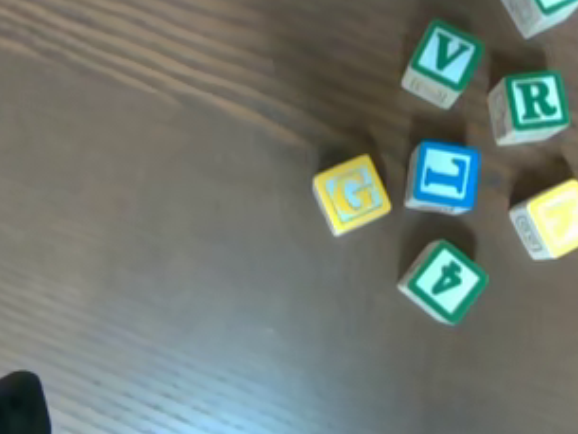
depth from camera for point (x=71, y=317)
(in metres) Answer in a sentence. -> It's roughly 0.330 m from the lens.
What's the range from the camera to point (x=198, y=349) (metres)? Answer in a sentence. -> I'd estimate 0.326 m.
Distance of point (x=431, y=345) from the lens (metres)? Answer in a sentence. -> The camera is 0.322 m from point (x=431, y=345).
Along the viewing direction, how far away is point (x=277, y=152) (metres)? Answer in a sentence. -> It's roughly 0.335 m from the lens.
How far is point (x=414, y=385) located from point (x=198, y=349) (metres)? Answer in a sentence. -> It's about 0.114 m.
Give the depth of point (x=180, y=425) relative to the camera. (in metres) Tell me briefly. -> Approximately 0.322 m.
What distance separates point (x=307, y=270) from the camera (metres)? Tell me briefly. -> Around 0.328 m.
How far from the camera would you say point (x=414, y=385) is (metres)? Answer in a sentence. -> I'd estimate 0.320 m.
